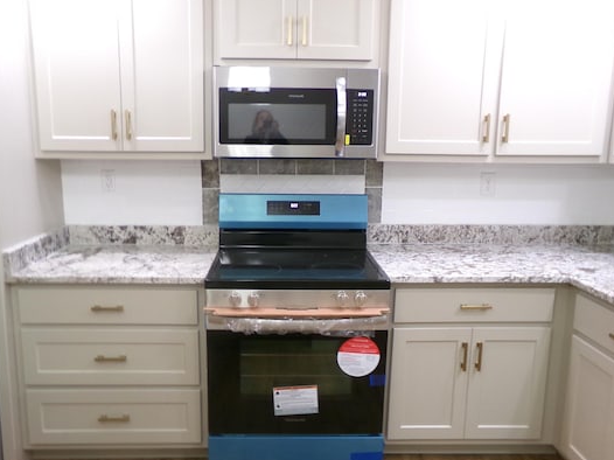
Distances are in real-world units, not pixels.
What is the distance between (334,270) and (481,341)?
2.24ft

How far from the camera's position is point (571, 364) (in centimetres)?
192

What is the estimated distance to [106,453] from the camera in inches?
79.6

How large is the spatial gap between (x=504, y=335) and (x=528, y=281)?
0.25 m

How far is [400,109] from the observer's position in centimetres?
202

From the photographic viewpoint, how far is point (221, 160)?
7.45ft

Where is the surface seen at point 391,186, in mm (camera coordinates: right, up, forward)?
(440, 229, 2374)

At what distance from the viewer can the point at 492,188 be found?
2418 mm

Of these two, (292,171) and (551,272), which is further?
(292,171)

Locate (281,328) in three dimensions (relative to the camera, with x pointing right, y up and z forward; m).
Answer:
(-0.10, -0.38, 1.76)

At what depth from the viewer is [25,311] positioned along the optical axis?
1.81m

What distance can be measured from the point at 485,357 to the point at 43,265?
191 centimetres

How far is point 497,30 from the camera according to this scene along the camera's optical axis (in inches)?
77.6

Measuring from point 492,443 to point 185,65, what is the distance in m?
2.13

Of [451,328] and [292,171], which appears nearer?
[451,328]

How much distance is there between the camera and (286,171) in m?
2.28

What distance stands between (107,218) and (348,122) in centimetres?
132

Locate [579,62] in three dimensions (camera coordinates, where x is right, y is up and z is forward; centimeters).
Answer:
(120, 74, 202)

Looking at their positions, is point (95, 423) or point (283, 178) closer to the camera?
point (95, 423)

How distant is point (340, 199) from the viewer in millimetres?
2264

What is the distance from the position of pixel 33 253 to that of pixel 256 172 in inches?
41.9
